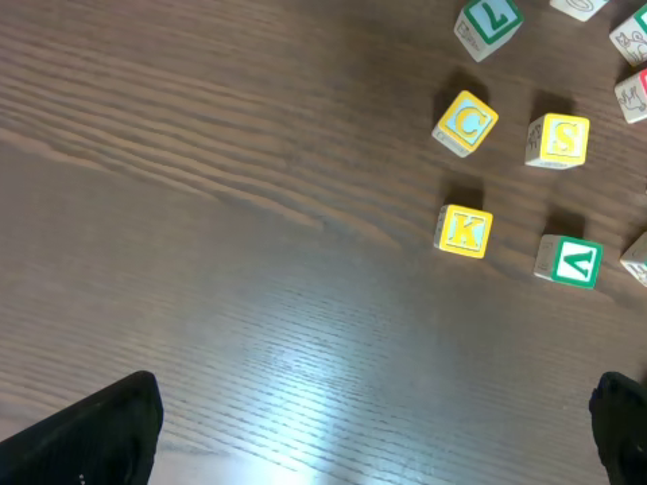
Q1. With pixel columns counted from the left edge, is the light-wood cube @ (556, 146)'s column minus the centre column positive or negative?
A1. Positive.

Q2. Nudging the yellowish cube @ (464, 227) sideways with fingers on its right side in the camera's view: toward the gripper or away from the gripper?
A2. Toward the gripper.

